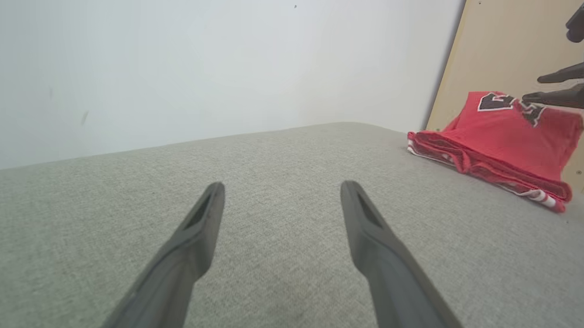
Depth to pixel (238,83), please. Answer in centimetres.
56.8 centimetres.
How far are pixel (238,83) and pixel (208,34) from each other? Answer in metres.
0.107 metres.
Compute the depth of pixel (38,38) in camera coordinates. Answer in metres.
0.327 metres.
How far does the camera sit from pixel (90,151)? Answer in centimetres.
41.0 centimetres.
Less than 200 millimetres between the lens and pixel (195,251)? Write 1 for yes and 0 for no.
1
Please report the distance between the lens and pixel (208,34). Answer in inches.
19.3 inches.
